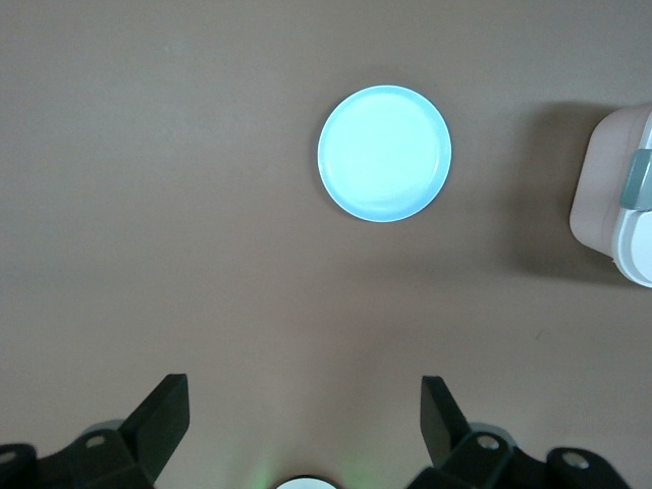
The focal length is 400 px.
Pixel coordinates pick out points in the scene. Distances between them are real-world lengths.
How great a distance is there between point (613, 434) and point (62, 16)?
1064mm

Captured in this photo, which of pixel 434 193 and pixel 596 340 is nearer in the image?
pixel 434 193

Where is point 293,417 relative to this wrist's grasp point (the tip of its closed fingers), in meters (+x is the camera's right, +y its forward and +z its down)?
(-0.049, 0.496, 0.220)

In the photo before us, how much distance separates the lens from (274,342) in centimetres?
63.0

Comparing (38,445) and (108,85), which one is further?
(38,445)

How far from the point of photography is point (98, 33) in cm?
52.5

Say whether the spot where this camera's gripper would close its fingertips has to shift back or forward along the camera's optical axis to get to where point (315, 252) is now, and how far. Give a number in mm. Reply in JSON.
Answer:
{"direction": "forward", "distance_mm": 433}

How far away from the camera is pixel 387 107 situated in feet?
1.792

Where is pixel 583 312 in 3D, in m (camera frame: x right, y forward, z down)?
(0.405, 0.624, 0.101)

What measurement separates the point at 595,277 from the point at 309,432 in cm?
52.6

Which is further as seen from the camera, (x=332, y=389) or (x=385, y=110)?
(x=332, y=389)

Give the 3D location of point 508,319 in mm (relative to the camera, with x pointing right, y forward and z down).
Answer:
(286, 625, 112)

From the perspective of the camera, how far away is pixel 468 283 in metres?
0.611

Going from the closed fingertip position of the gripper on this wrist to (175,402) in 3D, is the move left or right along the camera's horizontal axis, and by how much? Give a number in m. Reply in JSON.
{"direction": "left", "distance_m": 0.044}

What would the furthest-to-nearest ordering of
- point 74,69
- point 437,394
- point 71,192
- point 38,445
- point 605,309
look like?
point 38,445
point 605,309
point 71,192
point 74,69
point 437,394

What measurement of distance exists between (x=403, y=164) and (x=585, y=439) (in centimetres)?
57.4

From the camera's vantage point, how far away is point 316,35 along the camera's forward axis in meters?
0.529

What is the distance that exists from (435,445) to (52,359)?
0.704 meters

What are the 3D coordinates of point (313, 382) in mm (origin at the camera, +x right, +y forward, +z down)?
(-26, 646, 219)

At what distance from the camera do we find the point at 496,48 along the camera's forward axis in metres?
0.535

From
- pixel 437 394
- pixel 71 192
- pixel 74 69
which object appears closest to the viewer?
pixel 437 394

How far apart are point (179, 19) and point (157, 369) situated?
20.50 inches

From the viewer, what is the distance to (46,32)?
0.524 metres

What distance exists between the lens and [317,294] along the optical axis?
0.612m

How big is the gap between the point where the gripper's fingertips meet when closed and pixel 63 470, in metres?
0.087

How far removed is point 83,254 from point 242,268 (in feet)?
0.796

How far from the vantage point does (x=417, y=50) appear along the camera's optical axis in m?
0.535
